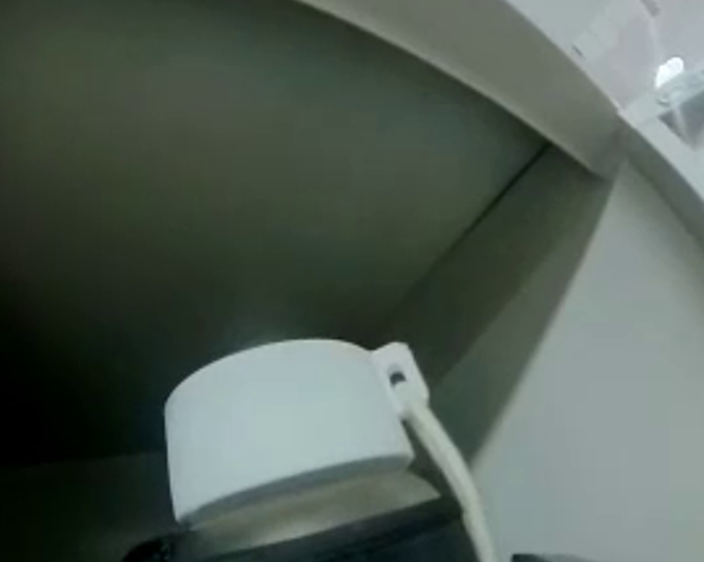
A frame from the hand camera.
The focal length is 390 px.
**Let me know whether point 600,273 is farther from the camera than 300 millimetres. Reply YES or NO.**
NO

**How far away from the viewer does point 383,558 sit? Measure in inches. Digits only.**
2.8

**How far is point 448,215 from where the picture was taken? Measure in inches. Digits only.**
7.7

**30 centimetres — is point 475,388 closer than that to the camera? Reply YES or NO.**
YES

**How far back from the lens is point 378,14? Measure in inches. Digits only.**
3.5

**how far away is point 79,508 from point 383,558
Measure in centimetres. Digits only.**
32.5

